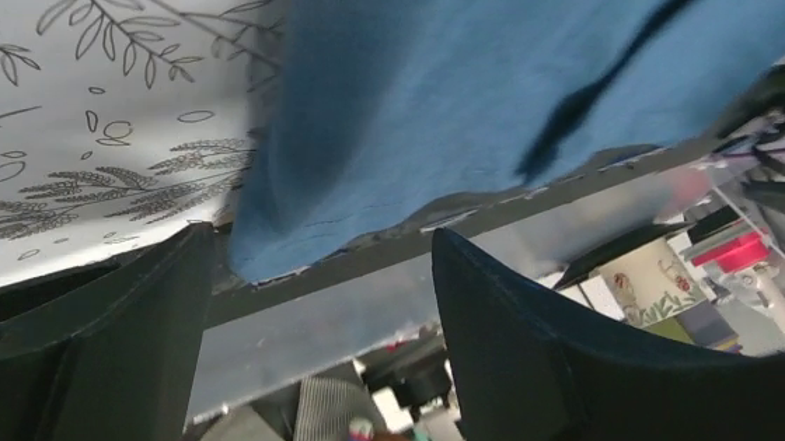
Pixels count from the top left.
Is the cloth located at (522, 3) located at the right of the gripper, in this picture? Yep
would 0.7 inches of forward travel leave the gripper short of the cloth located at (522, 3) Yep
